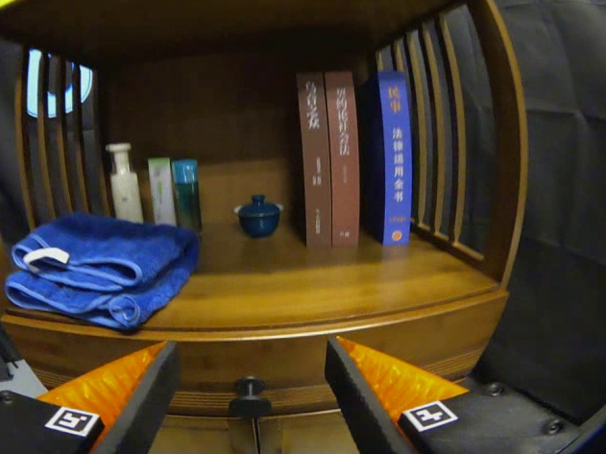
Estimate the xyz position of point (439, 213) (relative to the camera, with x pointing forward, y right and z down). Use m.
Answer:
(0.414, 0.193, -0.020)

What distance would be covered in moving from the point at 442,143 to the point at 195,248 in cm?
35.8

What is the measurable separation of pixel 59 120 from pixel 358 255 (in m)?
0.475

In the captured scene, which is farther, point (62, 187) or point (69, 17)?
point (62, 187)

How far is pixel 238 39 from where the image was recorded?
0.421 m

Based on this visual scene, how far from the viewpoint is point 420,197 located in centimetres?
45.4

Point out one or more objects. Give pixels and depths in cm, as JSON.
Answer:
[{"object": "small dark-blue lidded cup", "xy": [259, 215], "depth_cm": 45.0}, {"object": "folded blue towel", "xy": [100, 268], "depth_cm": 24.5}, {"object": "wooden cabinet", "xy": [244, 145], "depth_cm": 53.6}, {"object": "drawer", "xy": [254, 356], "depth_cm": 24.8}, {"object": "pale bottle", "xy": [126, 182], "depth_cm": 41.3}, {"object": "countertop", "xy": [302, 279], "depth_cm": 33.8}]

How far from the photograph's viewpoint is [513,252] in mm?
271

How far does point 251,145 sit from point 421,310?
1.383ft

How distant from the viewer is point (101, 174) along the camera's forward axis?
46.4cm

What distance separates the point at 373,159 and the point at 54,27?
0.481m

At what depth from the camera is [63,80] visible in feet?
1.042

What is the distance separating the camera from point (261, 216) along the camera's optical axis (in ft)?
1.480

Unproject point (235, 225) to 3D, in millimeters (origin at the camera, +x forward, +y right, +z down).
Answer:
(539, -116, -3)

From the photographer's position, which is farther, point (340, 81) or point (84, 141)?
point (84, 141)

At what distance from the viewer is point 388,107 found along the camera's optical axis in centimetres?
37.6

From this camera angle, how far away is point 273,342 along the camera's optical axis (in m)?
0.243
